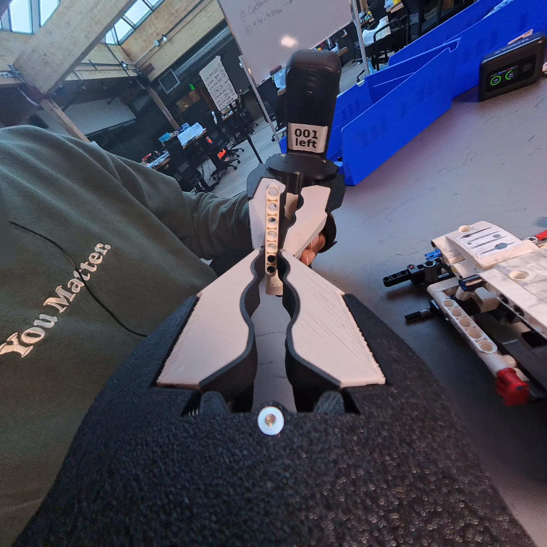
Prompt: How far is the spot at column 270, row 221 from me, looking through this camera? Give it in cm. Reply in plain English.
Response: I'd say 13.2 centimetres.

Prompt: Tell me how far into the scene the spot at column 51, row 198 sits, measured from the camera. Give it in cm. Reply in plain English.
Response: Around 24.8 centimetres.

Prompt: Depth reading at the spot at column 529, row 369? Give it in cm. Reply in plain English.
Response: That's 11.4 centimetres.

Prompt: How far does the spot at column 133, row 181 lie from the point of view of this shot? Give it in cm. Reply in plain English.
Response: 35.2 centimetres or so.

